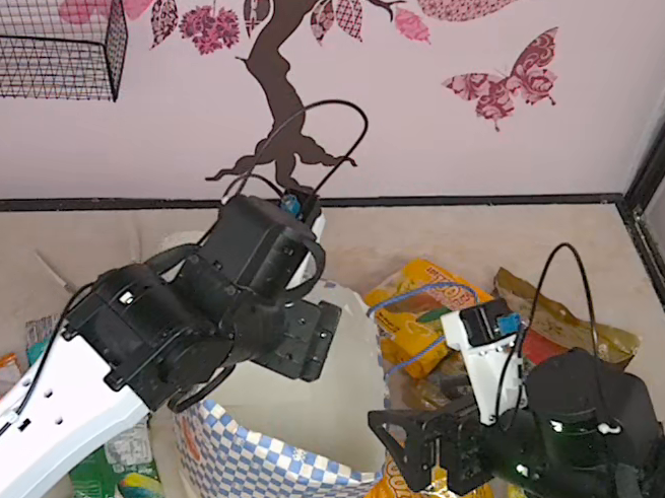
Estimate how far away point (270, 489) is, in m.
0.732
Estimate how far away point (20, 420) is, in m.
0.430
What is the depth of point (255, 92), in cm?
112.9
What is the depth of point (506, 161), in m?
1.212
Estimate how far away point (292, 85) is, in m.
1.131
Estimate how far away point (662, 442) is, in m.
0.495
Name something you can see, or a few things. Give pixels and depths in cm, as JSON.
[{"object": "metal tongs", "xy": [54, 273], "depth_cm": 112.3}]
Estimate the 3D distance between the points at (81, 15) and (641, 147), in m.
0.908
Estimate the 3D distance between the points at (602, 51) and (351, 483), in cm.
78.7
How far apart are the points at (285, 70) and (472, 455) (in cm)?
69.9
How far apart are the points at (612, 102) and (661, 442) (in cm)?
79.9
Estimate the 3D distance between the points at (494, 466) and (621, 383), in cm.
13.7
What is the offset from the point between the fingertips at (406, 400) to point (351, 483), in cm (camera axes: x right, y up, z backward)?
-4.7, -8.1, -1.9
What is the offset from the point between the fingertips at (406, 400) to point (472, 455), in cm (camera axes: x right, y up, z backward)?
3.3, -2.7, 9.3
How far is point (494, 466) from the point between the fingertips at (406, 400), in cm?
11.8
